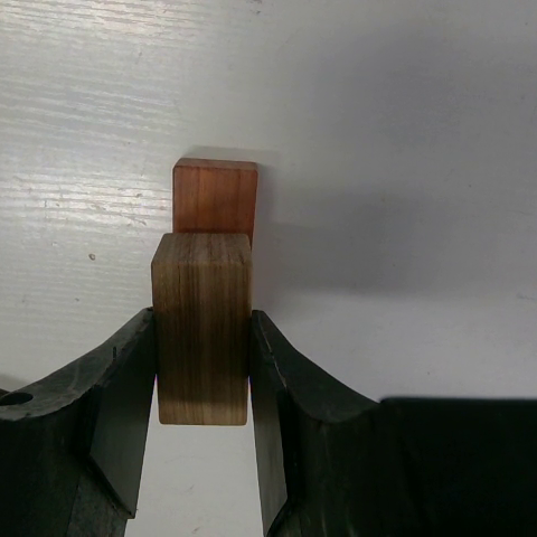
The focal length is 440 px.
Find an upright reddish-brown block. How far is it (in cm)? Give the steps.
Location: (214, 198)
Edges: (172, 199), (255, 205)
Size in the image = sqrt((255 - 172)**2 + (205 - 199)**2) = 83 px
Actual size ~ 2.9 cm
Depth = focal length * actual size / size in the image = 440 * 2.9 / 83 = 15.4 cm
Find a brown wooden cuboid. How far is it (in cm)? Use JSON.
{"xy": [203, 280], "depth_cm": 12.8}
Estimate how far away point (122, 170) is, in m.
0.169
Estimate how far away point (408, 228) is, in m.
0.172
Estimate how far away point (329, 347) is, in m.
0.197
